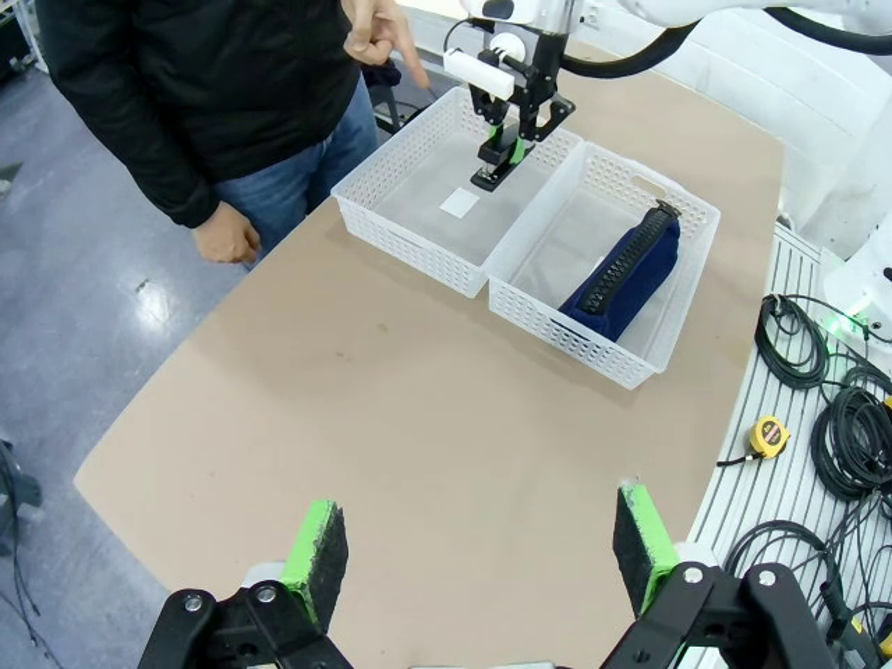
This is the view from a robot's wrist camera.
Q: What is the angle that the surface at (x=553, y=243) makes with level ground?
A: 2 degrees
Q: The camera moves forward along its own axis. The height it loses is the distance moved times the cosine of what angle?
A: 30 degrees
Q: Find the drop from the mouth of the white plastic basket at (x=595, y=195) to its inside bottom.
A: 0.072 meters
